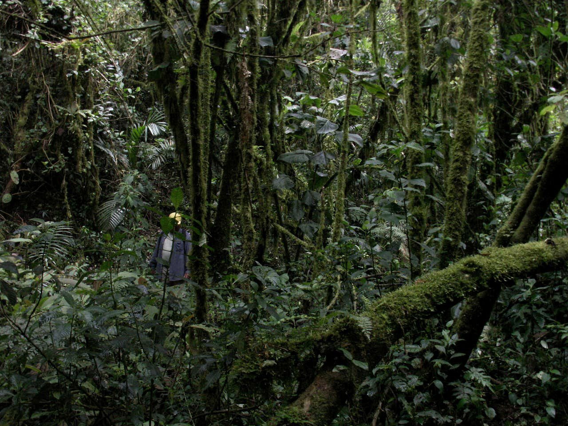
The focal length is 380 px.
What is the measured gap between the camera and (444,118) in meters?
3.49

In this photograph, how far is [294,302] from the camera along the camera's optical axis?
2789 millimetres

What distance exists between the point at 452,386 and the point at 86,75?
8384 mm

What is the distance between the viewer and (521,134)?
4.46 meters

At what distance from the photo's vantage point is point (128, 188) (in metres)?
4.85

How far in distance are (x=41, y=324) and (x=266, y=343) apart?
1028 mm

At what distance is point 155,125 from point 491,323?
7953mm

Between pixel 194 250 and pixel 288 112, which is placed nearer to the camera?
pixel 194 250

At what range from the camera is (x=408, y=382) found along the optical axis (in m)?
2.06

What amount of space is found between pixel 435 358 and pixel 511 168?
2.87 metres

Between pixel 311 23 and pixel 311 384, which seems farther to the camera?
pixel 311 23

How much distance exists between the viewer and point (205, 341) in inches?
74.9

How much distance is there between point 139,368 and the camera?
6.84ft

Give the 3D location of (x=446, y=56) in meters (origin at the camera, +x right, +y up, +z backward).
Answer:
(1.40, 1.36, -3.26)

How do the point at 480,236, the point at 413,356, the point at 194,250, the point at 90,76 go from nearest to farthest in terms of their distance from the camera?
the point at 194,250, the point at 413,356, the point at 480,236, the point at 90,76

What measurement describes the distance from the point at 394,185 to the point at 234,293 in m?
1.86

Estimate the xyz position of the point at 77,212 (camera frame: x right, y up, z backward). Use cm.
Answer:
(-457, 0, -833)

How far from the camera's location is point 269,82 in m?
3.22

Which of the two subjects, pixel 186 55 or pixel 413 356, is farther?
pixel 186 55

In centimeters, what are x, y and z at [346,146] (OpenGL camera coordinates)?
(49, 52, -293)

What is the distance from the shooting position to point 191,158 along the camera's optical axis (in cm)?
211

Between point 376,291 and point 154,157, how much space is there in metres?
7.57

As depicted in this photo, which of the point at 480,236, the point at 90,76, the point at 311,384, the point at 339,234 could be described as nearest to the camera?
the point at 311,384
